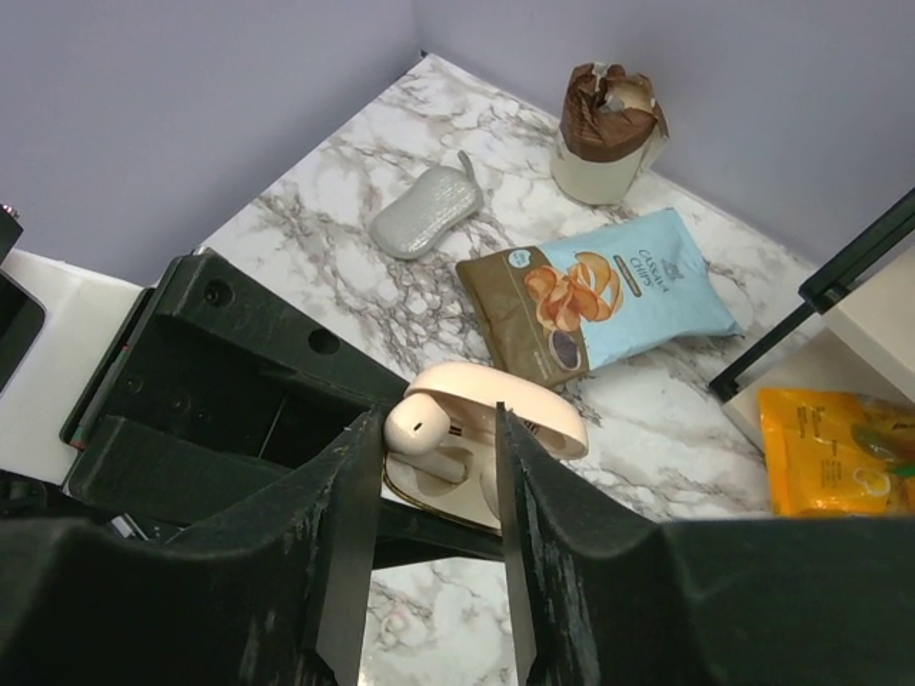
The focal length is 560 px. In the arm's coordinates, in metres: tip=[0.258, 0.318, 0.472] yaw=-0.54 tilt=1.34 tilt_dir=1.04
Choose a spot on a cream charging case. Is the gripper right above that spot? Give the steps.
Cream charging case: pixel (452, 486)
Where the gripper would land: (438, 420)
Gap right in the picture ≈ 0.003 m
Gap up in the picture ≈ -0.013 m
Picture right, in the arm's axes = (cos(yaw), sin(yaw)) = (cos(-0.54), sin(-0.54)) = (0.858, -0.514)
Picture up, in the arm's axes = (-sin(yaw), cos(yaw)) = (0.514, 0.858)
Move = gap right × picture right + gap up × picture up = 0.003 × (0.858, -0.514) + (-0.013) × (0.514, 0.858) = (-0.004, -0.013) m
New position = tip + move = (0.258, 0.318) + (-0.004, -0.013) = (0.254, 0.305) m
Length of the move = √((-0.004)² + (-0.013)²) = 0.014 m
Lined up (within 0.02 m)? 0.014 < 0.02, so yes
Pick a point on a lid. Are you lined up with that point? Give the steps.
Lid: pixel (468, 389)
Where the gripper would land: (438, 420)
Gap right in the picture ≈ 0.008 m
Gap up in the picture ≈ 0.007 m
Picture right, in the arm's axes = (cos(yaw), sin(yaw)) = (cos(-0.54), sin(-0.54)) = (0.858, -0.514)
Picture up, in the arm's axes = (-sin(yaw), cos(yaw)) = (0.514, 0.858)
Move = gap right × picture right + gap up × picture up = 0.008 × (0.858, -0.514) + 0.007 × (0.514, 0.858) = (0.010, 0.002) m
New position = tip + move = (0.258, 0.318) + (0.010, 0.002) = (0.268, 0.320) m
Length of the move = √(0.010² + 0.002²) = 0.010 m
Lined up (within 0.02 m)? 0.010 < 0.02, so yes
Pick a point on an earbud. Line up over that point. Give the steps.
Earbud: pixel (418, 425)
Where the gripper would land: (438, 420)
Gap right in the picture ≈ -0.004 m
Gap up in the picture ≈ -0.003 m
Picture right, in the arm's axes = (cos(yaw), sin(yaw)) = (cos(-0.54), sin(-0.54)) = (0.858, -0.514)
Picture up, in the arm's axes = (-sin(yaw), cos(yaw)) = (0.514, 0.858)
Move = gap right × picture right + gap up × picture up = -0.004 × (0.858, -0.514) + (-0.003) × (0.514, 0.858) = (-0.005, -0.001) m
New position = tip + move = (0.258, 0.318) + (-0.005, -0.001) = (0.253, 0.317) m
Length of the move = √((-0.005)² + (-0.001)²) = 0.005 m
Lined up before moving (within 0.02 m)? 0.005 < 0.02, so yes
